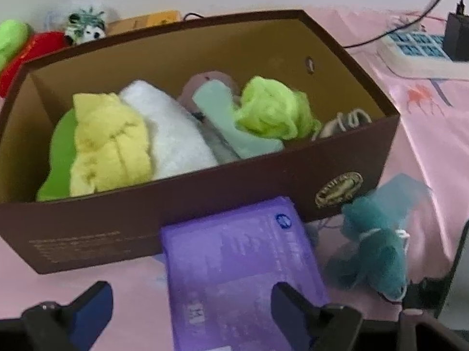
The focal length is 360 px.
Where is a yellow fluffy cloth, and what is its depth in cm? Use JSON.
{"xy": [112, 133], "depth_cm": 23.9}
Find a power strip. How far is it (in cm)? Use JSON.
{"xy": [412, 55], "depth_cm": 41.5}
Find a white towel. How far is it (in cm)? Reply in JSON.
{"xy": [179, 149], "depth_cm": 25.6}
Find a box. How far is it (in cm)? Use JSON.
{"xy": [115, 225], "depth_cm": 24.6}
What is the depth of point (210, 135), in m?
0.291
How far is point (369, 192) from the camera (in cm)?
28.7
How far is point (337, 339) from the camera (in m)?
0.082
